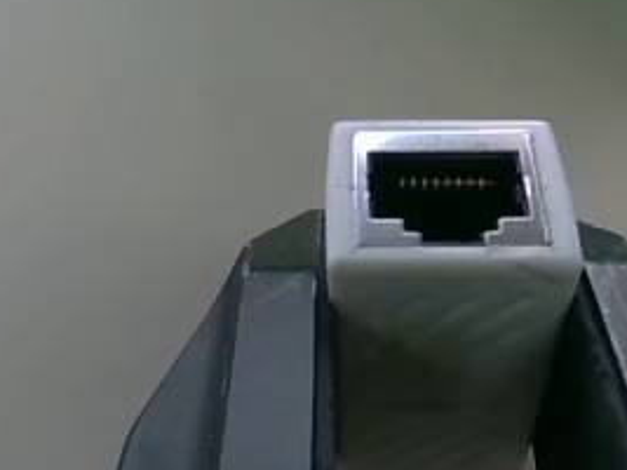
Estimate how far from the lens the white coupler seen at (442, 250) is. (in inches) ~2.9 inches
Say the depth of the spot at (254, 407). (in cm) ~6.5 centimeters
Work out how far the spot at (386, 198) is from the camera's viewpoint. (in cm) ~8.1 centimeters
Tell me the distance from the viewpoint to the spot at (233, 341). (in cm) ~7.1 centimeters
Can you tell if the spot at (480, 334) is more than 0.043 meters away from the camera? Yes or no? Yes
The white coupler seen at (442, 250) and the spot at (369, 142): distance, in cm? ~1.3 centimeters
